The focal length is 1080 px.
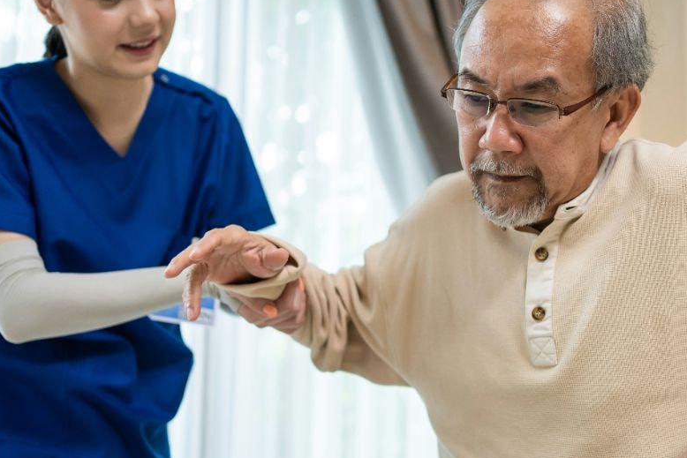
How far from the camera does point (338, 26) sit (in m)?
3.00

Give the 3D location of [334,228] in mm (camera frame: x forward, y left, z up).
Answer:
(2908, 25, 2)

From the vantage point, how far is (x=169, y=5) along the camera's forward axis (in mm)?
1779

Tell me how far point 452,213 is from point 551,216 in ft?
0.53

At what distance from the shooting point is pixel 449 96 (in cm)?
159

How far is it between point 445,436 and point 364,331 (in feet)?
0.67

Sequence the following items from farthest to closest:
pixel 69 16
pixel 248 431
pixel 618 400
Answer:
pixel 248 431 > pixel 69 16 > pixel 618 400

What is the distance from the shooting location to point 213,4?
274cm

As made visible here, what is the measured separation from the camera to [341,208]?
2.93m

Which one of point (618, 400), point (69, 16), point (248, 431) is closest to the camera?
point (618, 400)

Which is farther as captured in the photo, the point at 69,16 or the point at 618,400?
the point at 69,16

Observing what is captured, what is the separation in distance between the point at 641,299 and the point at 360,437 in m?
1.62

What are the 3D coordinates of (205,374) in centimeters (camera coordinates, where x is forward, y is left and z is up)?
(263, 34, -35)

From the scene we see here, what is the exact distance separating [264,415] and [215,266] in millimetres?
1347

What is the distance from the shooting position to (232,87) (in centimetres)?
277

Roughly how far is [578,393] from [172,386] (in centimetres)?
70

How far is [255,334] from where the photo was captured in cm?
274

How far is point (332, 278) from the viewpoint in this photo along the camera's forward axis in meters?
1.65

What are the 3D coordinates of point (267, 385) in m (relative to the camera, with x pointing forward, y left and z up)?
(2.75, 0.19, -0.40)

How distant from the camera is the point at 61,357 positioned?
65.8 inches

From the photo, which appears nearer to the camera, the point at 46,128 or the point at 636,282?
the point at 636,282

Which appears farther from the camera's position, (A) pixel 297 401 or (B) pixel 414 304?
(A) pixel 297 401

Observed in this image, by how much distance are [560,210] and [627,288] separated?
14cm
